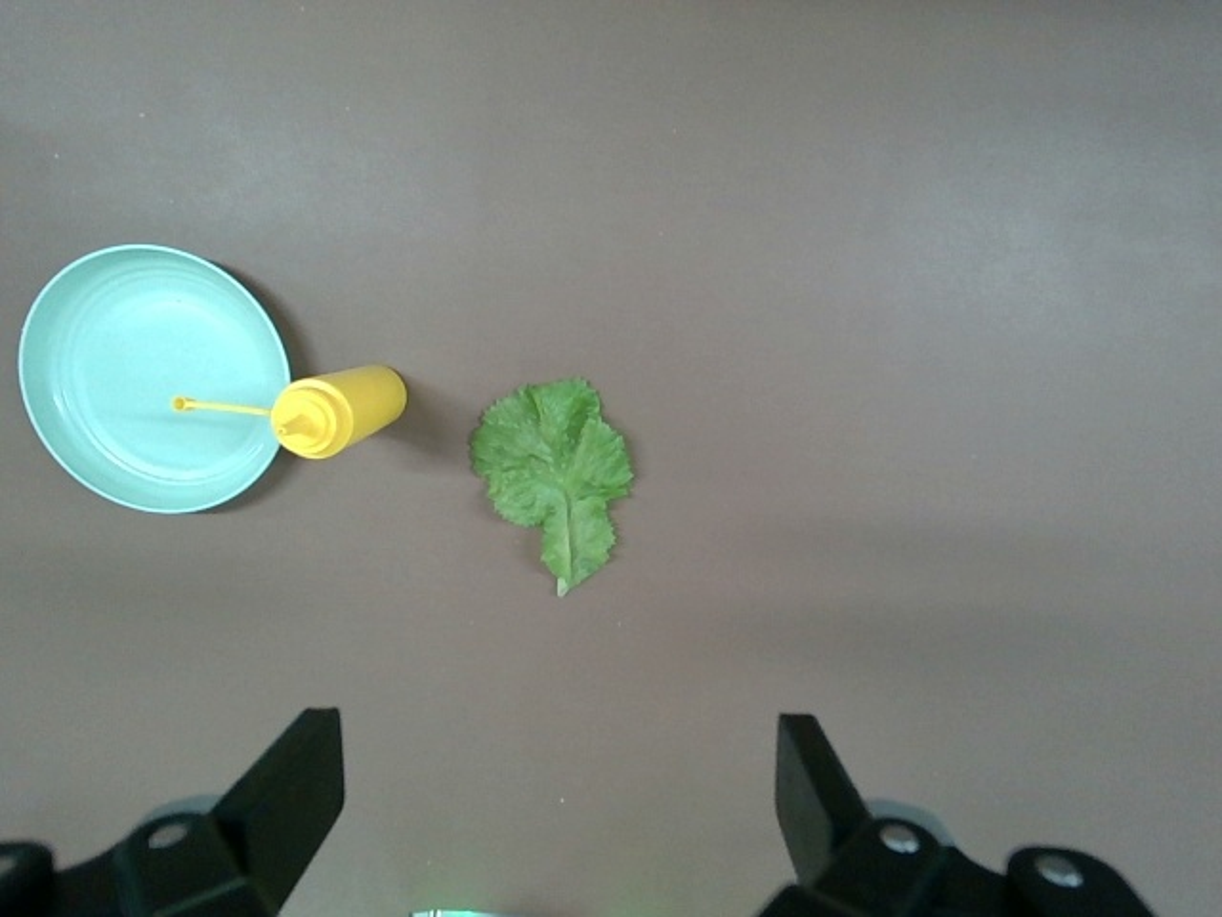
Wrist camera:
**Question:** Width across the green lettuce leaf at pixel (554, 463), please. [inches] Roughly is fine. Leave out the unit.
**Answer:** 4

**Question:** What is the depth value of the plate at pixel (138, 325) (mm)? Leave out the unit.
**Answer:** 554

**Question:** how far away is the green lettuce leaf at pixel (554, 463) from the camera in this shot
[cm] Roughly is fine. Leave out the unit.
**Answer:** 57

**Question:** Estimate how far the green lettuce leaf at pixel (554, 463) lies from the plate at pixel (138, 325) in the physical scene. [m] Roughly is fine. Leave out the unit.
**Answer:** 0.33

